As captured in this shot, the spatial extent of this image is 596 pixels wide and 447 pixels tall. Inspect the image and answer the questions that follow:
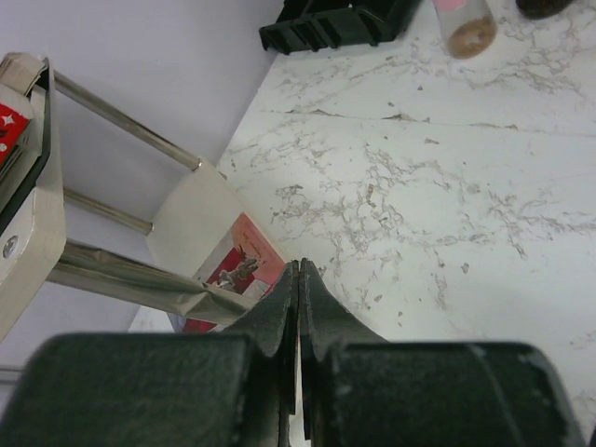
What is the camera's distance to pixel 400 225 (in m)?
0.45

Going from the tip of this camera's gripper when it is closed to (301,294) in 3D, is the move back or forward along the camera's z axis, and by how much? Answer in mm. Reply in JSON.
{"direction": "back", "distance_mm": 42}

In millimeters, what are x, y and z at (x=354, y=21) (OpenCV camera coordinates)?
(81, -323, 575)

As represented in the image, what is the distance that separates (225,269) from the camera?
510 millimetres

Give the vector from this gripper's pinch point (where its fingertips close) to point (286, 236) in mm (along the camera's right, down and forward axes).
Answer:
(-25, -1, 418)

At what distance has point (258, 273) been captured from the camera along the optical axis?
1.542ft

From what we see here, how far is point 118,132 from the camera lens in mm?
648

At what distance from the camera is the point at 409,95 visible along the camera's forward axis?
0.52m

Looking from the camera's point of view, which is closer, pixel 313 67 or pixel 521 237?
pixel 521 237

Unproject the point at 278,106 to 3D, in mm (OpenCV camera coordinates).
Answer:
(-49, -234, 722)

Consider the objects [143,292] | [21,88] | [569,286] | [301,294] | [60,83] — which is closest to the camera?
[301,294]

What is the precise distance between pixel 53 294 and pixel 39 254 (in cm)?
58.3

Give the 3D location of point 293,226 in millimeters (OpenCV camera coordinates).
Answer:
(-15, 3, 565)

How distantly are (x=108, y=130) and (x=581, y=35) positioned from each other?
0.69 metres

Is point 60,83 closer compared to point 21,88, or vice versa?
point 21,88

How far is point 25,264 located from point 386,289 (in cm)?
35.2

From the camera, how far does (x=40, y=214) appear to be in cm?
18.1

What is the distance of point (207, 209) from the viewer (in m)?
0.61

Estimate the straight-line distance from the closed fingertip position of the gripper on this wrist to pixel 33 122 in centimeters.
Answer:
21.8

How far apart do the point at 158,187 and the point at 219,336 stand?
0.74 metres

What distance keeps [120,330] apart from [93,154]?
35.5 centimetres

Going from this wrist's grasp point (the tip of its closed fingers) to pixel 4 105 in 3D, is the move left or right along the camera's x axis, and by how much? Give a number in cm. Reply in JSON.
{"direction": "left", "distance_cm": 15.2}

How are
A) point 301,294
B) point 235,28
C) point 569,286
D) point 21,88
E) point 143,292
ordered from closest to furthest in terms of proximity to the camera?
1. point 301,294
2. point 143,292
3. point 21,88
4. point 569,286
5. point 235,28

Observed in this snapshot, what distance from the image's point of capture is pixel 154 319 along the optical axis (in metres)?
0.70

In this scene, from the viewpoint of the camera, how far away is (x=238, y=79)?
0.77 metres

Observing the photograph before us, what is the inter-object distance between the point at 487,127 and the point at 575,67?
0.335 ft
